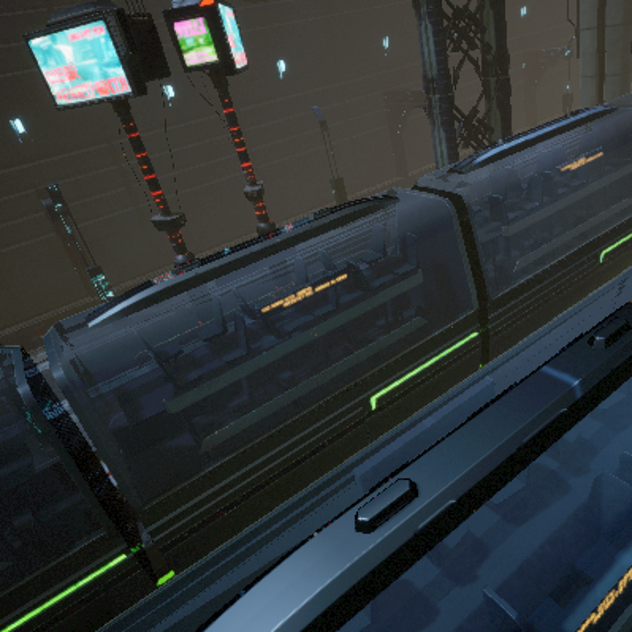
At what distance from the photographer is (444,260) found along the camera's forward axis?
11.6 metres

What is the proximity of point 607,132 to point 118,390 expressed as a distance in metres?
15.6

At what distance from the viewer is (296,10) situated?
2489cm

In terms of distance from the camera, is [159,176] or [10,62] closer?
[10,62]

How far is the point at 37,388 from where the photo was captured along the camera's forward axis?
28.1 feet

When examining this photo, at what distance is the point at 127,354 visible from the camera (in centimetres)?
1873

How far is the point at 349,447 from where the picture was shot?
10.9 meters

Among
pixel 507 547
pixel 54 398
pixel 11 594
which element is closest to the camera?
pixel 507 547

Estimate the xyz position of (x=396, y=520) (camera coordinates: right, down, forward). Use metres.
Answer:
(0.58, 1.42, 3.50)

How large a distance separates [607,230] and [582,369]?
11.1m

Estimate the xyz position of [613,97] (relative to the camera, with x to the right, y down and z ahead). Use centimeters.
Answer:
(1246, -916, 1944)

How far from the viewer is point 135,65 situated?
10906 mm

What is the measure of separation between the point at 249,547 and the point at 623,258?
42.8ft

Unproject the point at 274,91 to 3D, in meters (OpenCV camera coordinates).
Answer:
(-1.87, -11.31, 25.85)

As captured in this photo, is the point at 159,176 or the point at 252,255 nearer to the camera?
the point at 252,255

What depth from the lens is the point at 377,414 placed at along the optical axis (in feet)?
36.2

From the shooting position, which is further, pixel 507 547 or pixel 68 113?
pixel 68 113

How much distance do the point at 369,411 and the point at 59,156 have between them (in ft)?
60.7

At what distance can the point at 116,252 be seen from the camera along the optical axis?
2484cm

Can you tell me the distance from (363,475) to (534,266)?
1045 cm

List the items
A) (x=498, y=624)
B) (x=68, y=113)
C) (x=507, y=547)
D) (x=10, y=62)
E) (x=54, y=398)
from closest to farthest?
(x=498, y=624) < (x=507, y=547) < (x=54, y=398) < (x=10, y=62) < (x=68, y=113)

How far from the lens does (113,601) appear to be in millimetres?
9236

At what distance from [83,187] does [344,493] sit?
18044 millimetres
